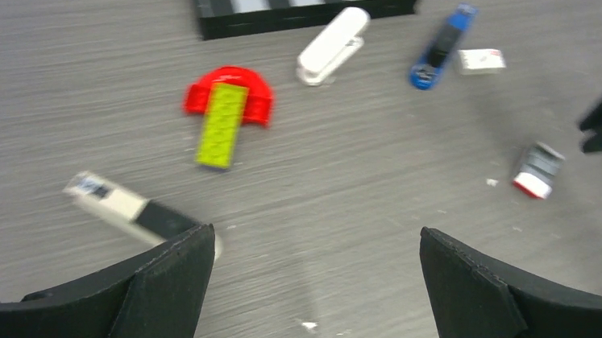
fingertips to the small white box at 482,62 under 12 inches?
No.
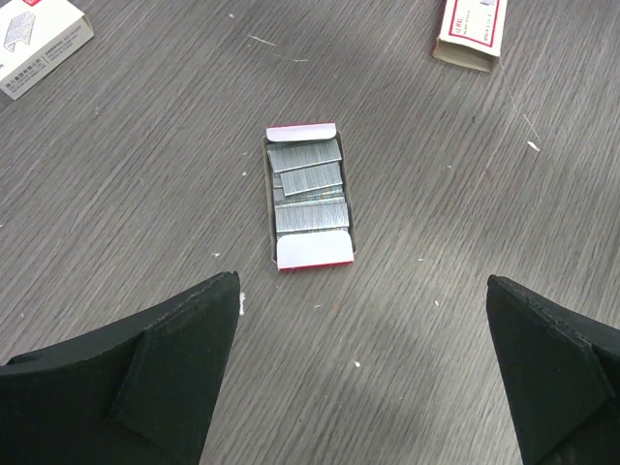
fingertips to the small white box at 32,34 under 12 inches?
Yes.
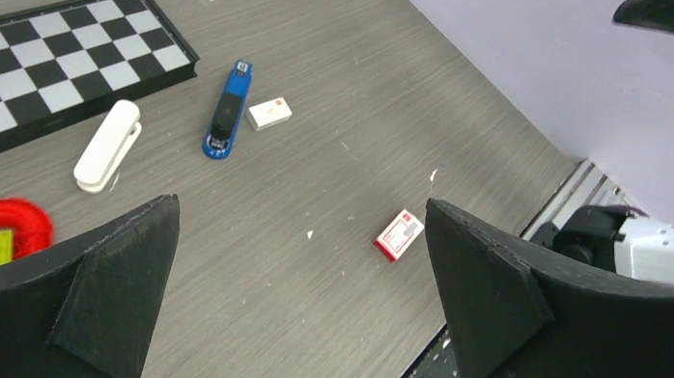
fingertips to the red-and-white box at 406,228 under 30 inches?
Yes.
